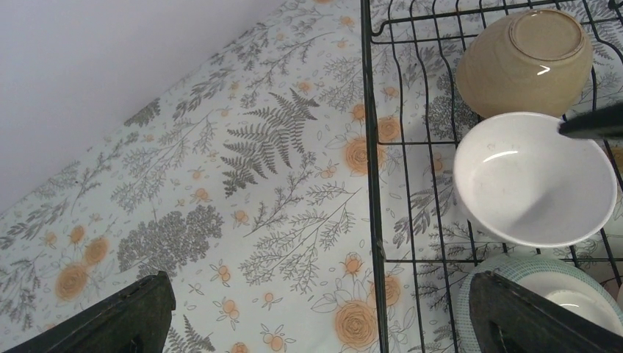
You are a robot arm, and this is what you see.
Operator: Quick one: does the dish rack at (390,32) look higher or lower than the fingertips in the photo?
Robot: Higher
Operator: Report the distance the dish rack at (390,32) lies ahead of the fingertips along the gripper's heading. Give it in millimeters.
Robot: 379 millimeters
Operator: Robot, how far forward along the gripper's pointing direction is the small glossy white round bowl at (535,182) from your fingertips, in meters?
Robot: 0.19 meters
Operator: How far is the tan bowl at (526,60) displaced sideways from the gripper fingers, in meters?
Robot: Right by 0.18 meters
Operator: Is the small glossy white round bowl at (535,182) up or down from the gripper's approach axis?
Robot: Down
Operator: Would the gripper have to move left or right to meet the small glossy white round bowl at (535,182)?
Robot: Right
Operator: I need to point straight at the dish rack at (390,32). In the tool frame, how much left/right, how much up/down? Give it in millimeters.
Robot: Right by 94 millimeters, up by 66 millimeters
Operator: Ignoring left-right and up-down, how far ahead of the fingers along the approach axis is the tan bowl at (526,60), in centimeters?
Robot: 22 centimeters
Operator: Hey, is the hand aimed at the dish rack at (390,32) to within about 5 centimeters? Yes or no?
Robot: No
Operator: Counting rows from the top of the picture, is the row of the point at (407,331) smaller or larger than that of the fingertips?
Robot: Larger
